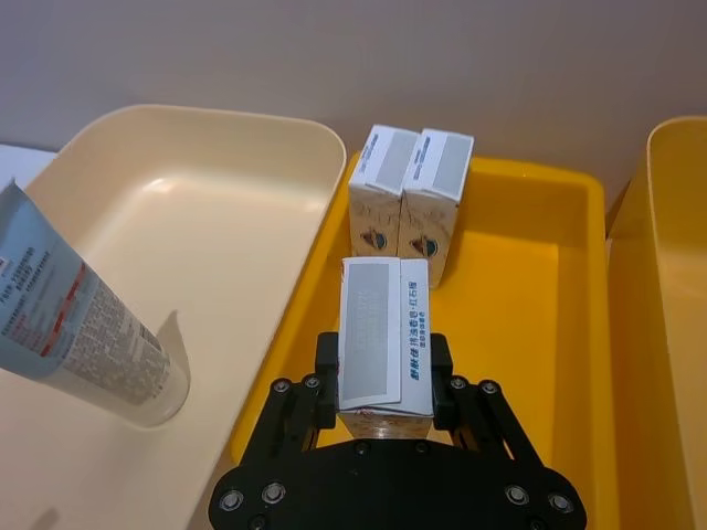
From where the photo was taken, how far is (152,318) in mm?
349

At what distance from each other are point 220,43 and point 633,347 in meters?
0.335

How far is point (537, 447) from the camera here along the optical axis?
26.8cm

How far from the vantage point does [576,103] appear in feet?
0.909

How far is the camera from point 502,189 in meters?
0.321

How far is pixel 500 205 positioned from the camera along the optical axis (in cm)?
33.4

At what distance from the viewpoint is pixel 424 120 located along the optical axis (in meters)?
0.323

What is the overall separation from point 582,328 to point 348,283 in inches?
6.31

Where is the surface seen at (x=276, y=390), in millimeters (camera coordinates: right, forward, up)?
(-27, 148, -43)

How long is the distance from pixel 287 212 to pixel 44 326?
0.761 ft

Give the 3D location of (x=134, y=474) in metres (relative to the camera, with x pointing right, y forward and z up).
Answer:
(-0.145, 0.282, -0.137)

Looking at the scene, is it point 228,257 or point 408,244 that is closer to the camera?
point 408,244

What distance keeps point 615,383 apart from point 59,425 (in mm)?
360

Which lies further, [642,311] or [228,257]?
[228,257]

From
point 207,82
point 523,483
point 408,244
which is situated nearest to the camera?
point 523,483

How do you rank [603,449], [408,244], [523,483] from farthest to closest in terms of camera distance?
[408,244]
[603,449]
[523,483]

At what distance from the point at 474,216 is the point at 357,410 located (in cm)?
24.0

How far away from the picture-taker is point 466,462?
115 millimetres

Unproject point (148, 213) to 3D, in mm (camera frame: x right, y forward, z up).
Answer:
(-200, 417, 50)

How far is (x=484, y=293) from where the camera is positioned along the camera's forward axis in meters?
0.332

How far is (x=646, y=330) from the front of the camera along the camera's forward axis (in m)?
0.204

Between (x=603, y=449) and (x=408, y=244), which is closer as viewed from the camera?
(x=603, y=449)

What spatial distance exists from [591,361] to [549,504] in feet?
0.475
